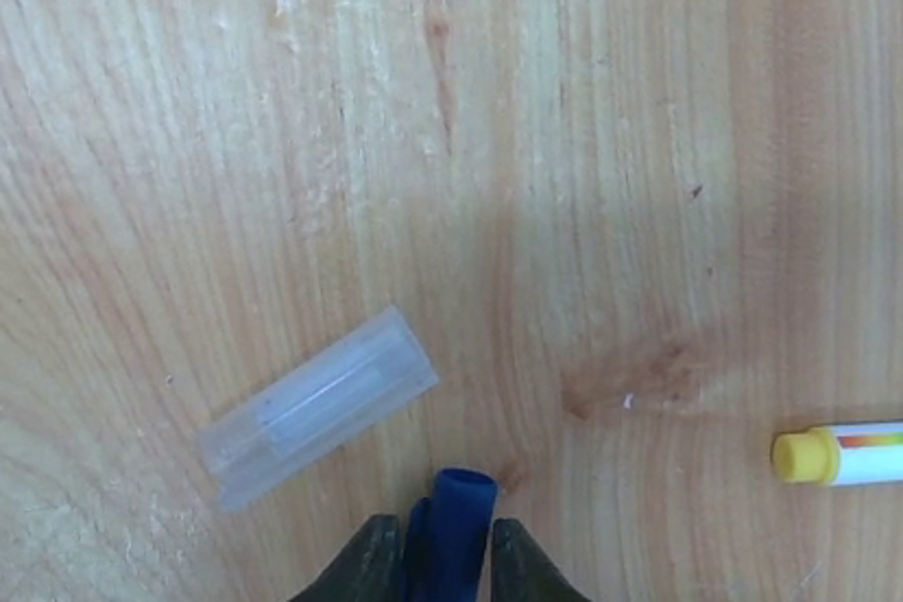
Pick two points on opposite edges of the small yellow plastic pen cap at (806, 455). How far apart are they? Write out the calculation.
True size ≈ 1.1 cm
Edges: (773, 455), (838, 455)
Apparent size = 838 − 773 = 65 px
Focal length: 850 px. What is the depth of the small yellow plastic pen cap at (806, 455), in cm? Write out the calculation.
Depth = focal length × true size ÷ apparent size = 850 × 1.1 ÷ 65 = 14.4 cm
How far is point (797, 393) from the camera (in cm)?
15.7
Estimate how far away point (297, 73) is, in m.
0.134
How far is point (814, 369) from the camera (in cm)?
15.6
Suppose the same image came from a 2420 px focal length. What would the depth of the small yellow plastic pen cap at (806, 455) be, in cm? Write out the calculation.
Depth = focal length × true size ÷ apparent size = 2420 × 1.1 ÷ 65 = 41.0 cm
